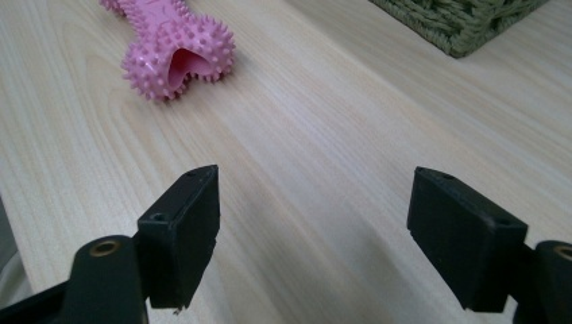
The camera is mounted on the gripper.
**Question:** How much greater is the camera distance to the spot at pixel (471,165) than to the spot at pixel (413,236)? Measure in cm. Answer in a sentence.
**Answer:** The spot at pixel (471,165) is more remote from the camera than the spot at pixel (413,236) by 4.4 centimeters.

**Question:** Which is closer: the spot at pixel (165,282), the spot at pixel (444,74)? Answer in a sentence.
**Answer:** Checking the spot at pixel (165,282) against the spot at pixel (444,74), the one with less depth is the spot at pixel (165,282).

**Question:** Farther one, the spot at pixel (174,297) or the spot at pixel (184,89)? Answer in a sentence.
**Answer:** Between the spot at pixel (174,297) and the spot at pixel (184,89), the object deeper in the scene is the spot at pixel (184,89).

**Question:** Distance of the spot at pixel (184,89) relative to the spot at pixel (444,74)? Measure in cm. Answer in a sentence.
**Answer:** A string stretched from the spot at pixel (444,74) to the spot at pixel (184,89) would measure 14.6 centimeters.

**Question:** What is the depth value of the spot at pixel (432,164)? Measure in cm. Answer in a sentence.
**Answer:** The distance from the camera to the spot at pixel (432,164) comes out to 13.8 centimeters.

